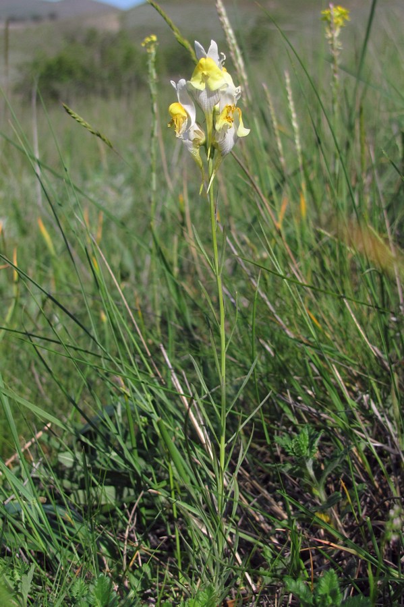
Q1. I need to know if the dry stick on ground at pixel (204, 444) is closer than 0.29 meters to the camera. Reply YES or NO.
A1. NO

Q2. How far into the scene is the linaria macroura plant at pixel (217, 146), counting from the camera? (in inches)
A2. Somewhere near 16.3 inches.

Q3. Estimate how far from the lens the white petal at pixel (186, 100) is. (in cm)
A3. I'd estimate 42.7 centimeters.

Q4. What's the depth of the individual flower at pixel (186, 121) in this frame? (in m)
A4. Depth: 0.421 meters.

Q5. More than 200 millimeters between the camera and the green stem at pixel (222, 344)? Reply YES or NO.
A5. YES

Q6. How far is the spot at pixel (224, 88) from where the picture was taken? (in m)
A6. Roughly 0.406 meters from the viewpoint.

